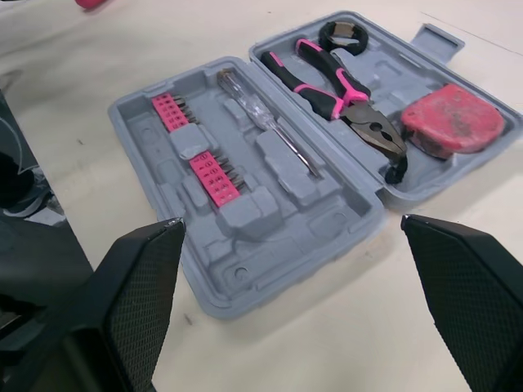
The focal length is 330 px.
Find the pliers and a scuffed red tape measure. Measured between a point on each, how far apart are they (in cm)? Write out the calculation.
Pliers: at (351, 108), depth ≈ 24.7 cm
Scuffed red tape measure: at (215, 180), depth ≈ 21.3 cm
Difference in the image plane ≈ 11.3 cm
Depth difference = 24.7 − 21.3 = 3.4 cm
Straight-line distance = √(difference in the image plane² + depth difference²) = √(11.3² + 3.4²) = 11.8 cm
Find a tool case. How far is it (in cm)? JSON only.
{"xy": [291, 222], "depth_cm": 20.1}
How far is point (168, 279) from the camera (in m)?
0.09
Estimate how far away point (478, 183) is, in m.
0.21
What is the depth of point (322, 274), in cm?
18.6
